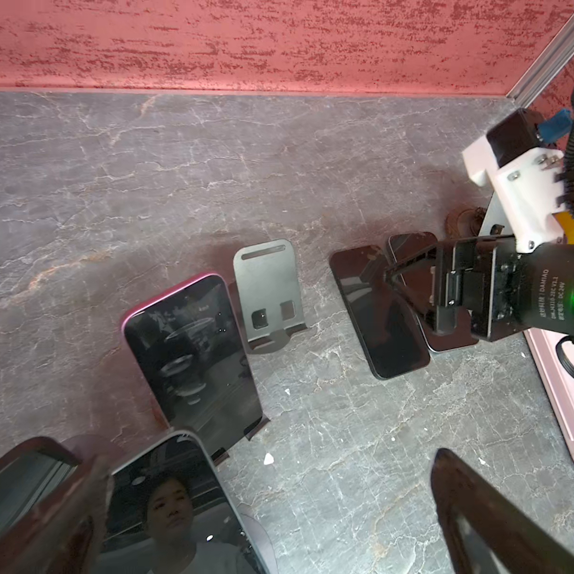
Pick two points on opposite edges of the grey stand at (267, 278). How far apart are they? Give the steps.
Real size: about 8.4 cm
Edge pixels: (261, 243), (279, 340)
Apparent size = sqrt((279 - 261)^2 + (340 - 243)^2) = 99 px
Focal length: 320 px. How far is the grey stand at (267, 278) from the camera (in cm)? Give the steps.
Depth = focal length * real size / apparent size = 320 * 8.4 / 99 = 27.2 cm
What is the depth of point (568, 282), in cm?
20.0
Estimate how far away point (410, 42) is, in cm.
52.3
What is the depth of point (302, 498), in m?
0.285
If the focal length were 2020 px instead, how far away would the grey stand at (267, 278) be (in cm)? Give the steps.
Depth = focal length * real size / apparent size = 2020 * 8.4 / 99 = 171.4 cm
